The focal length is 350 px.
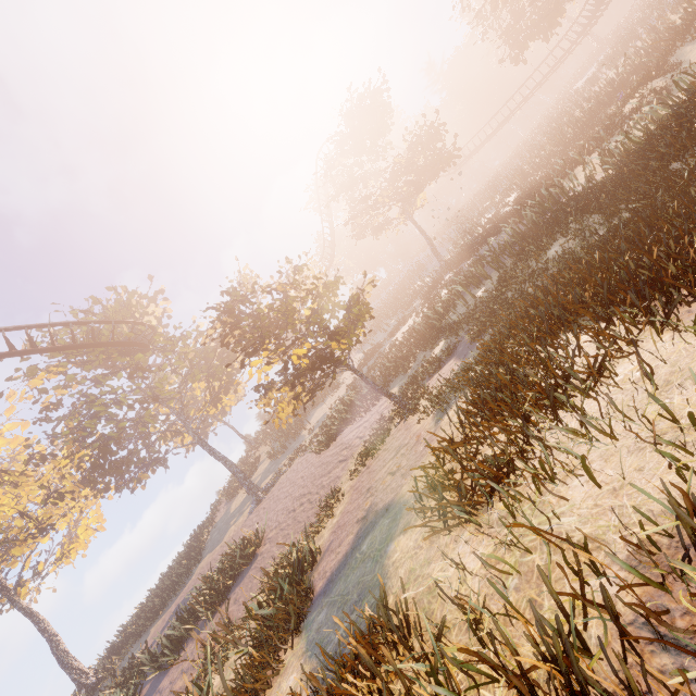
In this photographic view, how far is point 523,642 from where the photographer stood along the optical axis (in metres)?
2.13

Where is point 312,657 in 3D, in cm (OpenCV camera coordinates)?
(-49, 426, 479)

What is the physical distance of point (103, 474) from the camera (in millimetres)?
22531

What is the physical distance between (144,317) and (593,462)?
105ft

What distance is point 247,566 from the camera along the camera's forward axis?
13562 mm

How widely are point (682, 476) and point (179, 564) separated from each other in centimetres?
3385

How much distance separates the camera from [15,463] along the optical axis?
24188 mm

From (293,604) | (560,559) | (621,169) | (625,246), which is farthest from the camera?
(621,169)

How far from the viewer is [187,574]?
1033 inches

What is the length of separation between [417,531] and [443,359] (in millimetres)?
8028

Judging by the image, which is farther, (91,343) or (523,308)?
(91,343)

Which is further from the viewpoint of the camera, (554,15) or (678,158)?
(554,15)

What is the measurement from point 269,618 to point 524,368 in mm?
7399

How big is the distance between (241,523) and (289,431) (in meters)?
9.32

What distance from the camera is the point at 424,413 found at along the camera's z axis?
9.38m

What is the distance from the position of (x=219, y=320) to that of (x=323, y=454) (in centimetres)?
967

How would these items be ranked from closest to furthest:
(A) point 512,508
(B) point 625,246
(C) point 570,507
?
(C) point 570,507 < (A) point 512,508 < (B) point 625,246

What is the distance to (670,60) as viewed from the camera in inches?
669

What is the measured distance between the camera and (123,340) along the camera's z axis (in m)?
21.5

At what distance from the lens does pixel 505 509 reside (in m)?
3.23

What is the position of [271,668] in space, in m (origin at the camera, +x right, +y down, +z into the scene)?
(-1.25, 5.23, 5.68)

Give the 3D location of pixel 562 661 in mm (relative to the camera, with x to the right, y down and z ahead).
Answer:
(947, 1384, 1535)

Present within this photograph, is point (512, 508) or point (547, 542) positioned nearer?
point (547, 542)
